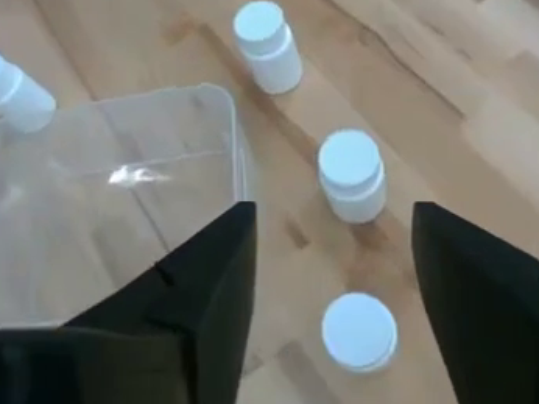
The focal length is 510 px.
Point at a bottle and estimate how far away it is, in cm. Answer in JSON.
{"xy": [264, 36], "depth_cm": 35.6}
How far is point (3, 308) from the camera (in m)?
0.379
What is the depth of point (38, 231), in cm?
40.2
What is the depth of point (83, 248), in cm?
38.9
